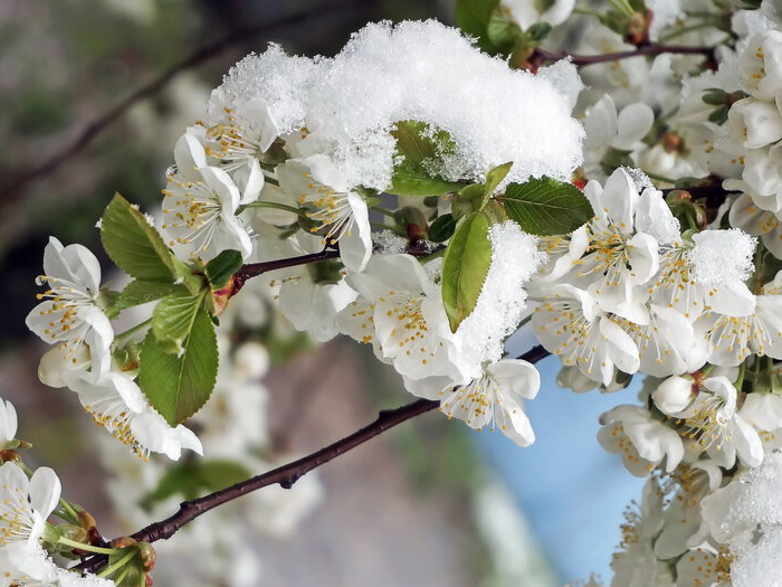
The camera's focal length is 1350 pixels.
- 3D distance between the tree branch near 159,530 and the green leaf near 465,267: 7 cm
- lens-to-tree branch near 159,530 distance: 23 cm
